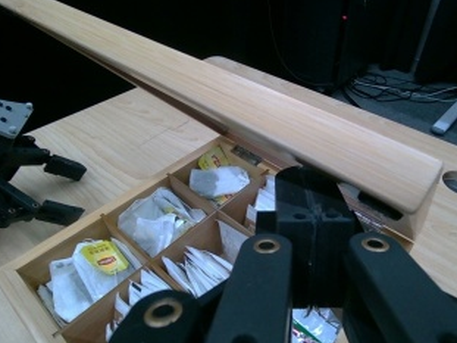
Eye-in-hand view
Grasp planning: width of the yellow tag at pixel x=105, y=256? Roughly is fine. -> Approx. 22 mm.
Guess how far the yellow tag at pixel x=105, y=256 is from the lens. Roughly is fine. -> Approx. 255 mm.
